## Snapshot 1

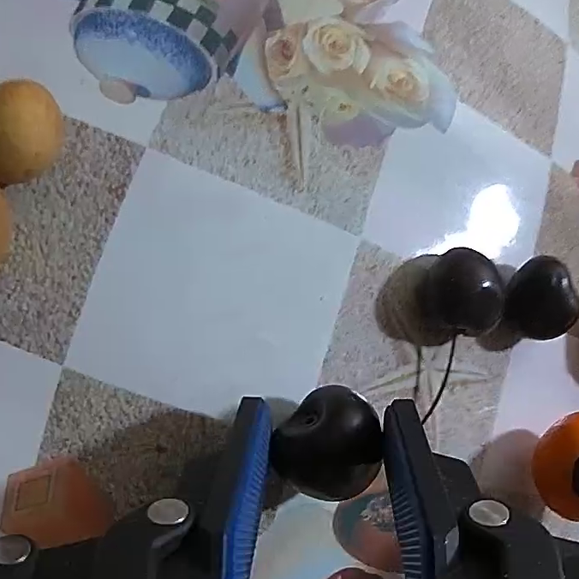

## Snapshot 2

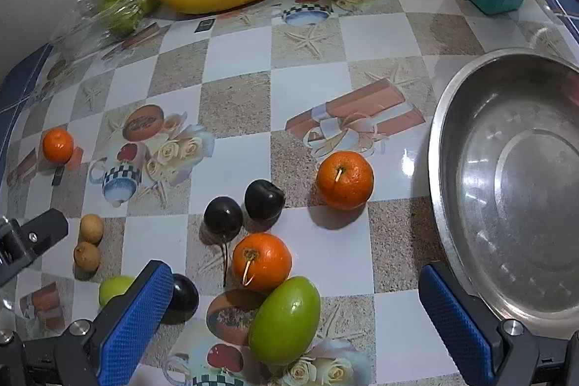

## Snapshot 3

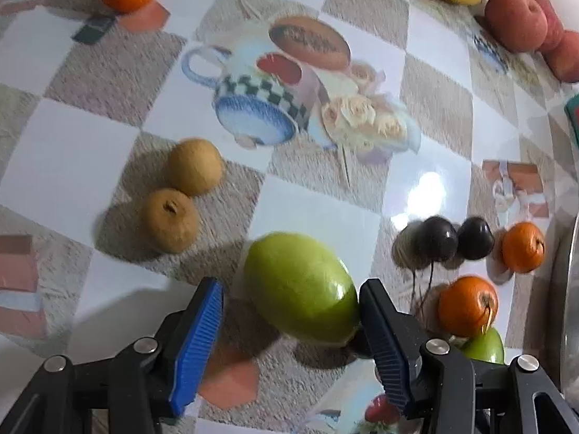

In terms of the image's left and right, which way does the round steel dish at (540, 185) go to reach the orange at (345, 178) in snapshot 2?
left
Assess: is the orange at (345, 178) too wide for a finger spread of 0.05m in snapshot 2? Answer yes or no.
No.
